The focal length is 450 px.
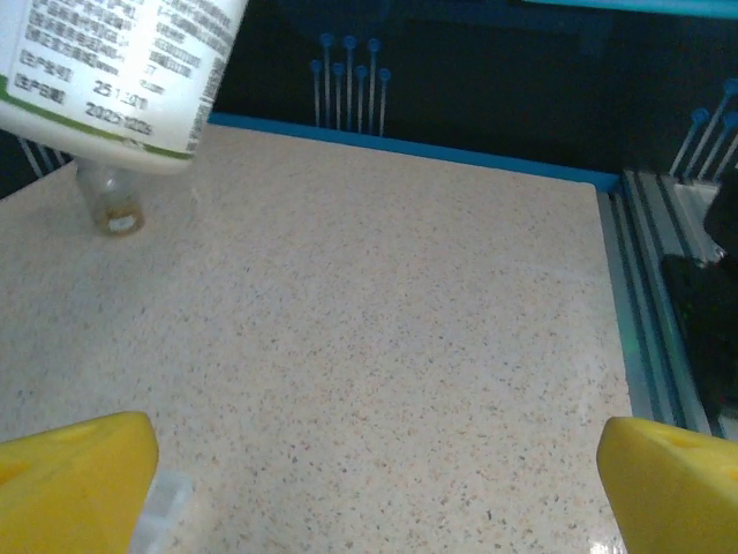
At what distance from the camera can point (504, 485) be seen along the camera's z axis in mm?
292

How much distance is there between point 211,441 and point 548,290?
0.33 m

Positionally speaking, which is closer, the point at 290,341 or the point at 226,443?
the point at 226,443

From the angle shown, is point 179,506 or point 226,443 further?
point 226,443

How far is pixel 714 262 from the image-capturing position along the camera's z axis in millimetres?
409

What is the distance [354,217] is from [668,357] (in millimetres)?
341

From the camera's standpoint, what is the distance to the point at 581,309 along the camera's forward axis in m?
0.42

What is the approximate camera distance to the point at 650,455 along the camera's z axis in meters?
0.08

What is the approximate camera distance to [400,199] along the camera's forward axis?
1.853ft

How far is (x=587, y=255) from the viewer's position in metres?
0.48

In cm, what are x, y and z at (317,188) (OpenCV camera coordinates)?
(-6.6, -11.3, 58.0)

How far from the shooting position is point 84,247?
474mm

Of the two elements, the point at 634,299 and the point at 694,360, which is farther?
the point at 634,299

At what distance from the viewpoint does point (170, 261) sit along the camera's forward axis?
0.46m

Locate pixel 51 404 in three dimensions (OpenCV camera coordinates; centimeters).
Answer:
(-23.5, 9.5, 32.9)

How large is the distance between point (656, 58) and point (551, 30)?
0.13m

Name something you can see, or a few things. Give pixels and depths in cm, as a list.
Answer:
- brownish vial (117, 208): 47.1 cm

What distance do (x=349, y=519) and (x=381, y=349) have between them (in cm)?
13.8
